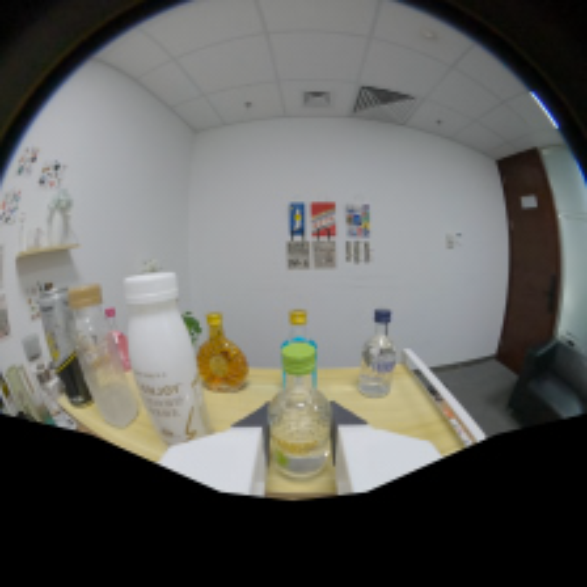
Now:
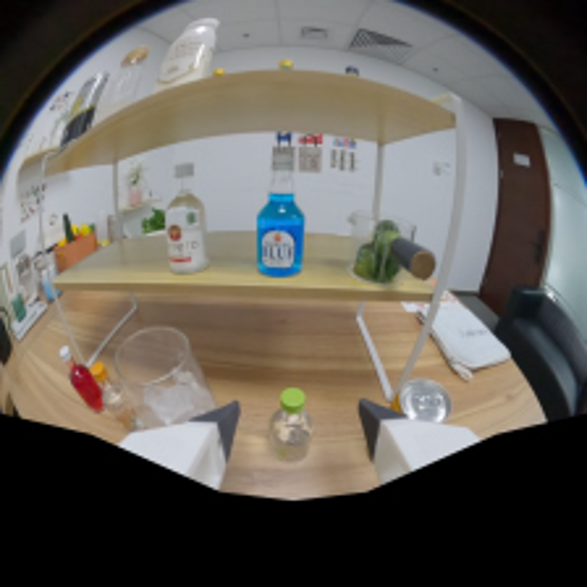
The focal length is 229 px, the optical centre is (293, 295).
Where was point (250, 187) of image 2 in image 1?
[267, 286]
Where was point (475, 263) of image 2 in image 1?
[492, 327]
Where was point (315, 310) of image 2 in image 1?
hidden
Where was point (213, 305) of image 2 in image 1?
hidden
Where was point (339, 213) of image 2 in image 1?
[356, 307]
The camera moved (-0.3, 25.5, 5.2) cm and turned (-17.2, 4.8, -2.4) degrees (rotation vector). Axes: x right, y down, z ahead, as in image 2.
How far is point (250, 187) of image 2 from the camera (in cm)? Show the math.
Match in image 1: (267, 286)
Lens distortion: too large to triangulate
Depth by eye ~ 176.7 cm
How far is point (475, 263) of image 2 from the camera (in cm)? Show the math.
Match in image 1: (492, 327)
Lens distortion: too large to triangulate
Depth by eye ~ 207.4 cm
